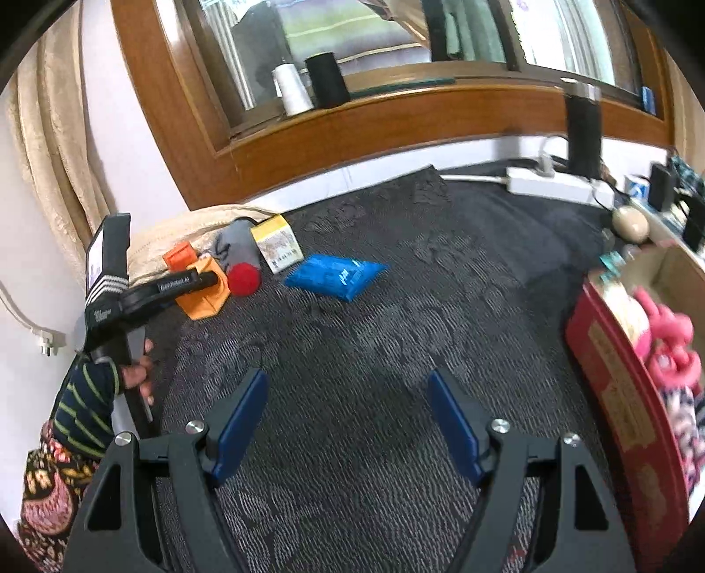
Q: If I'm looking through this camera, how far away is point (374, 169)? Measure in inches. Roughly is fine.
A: Around 18 in.
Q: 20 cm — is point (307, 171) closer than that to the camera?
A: No.
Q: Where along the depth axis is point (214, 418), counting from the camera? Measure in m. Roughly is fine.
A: Around 0.08 m.
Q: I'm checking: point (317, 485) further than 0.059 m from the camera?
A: Yes.
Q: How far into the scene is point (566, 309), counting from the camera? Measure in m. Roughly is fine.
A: Around 0.17 m.
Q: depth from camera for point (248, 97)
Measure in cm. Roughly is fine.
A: Around 46 cm.
